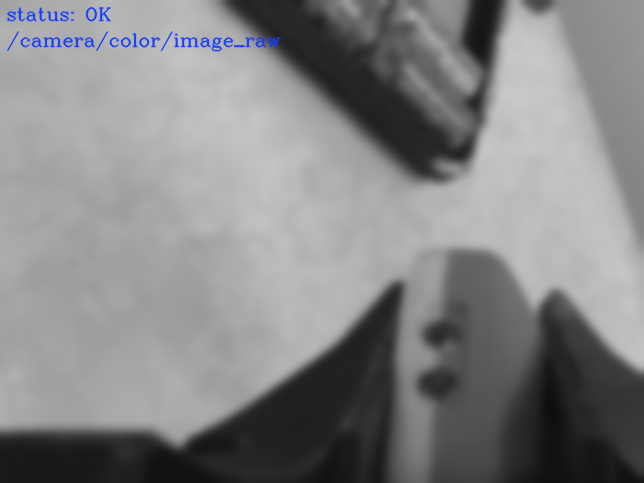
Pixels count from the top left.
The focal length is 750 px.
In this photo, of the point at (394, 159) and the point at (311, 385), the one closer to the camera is the point at (311, 385).
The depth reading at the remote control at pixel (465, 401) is 10 centimetres.
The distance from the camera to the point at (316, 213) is 43 centimetres.
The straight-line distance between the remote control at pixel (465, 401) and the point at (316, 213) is 34 centimetres.
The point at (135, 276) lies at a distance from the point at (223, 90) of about 12 centimetres.
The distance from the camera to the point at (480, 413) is 9 centimetres.
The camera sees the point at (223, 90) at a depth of 41 centimetres.
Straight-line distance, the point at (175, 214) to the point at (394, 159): 17 centimetres.
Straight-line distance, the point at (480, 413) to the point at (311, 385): 2 centimetres.
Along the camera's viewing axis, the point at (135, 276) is 35 centimetres out.
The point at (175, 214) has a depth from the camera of 37 centimetres.
